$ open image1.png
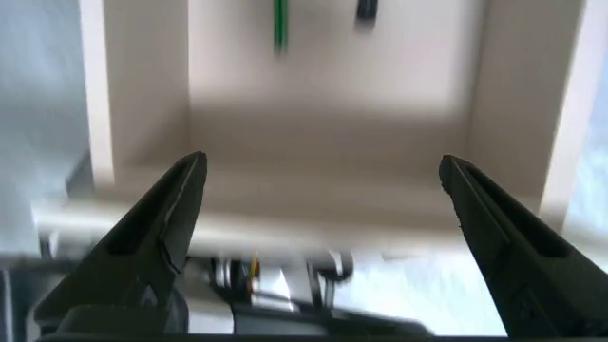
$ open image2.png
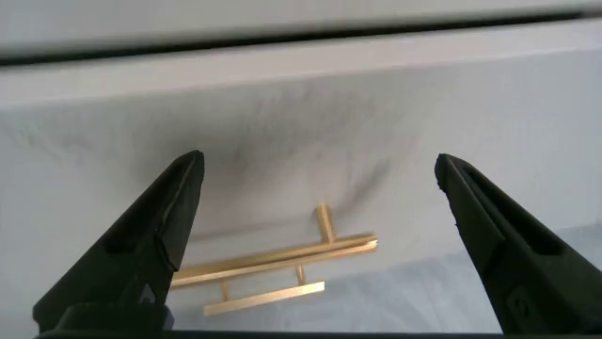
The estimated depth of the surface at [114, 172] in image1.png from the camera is 27.3 cm.
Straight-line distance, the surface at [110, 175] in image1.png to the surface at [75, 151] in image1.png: 68.8 cm.
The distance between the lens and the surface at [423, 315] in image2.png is 53.5 cm.
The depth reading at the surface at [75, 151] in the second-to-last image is 80.7 cm.
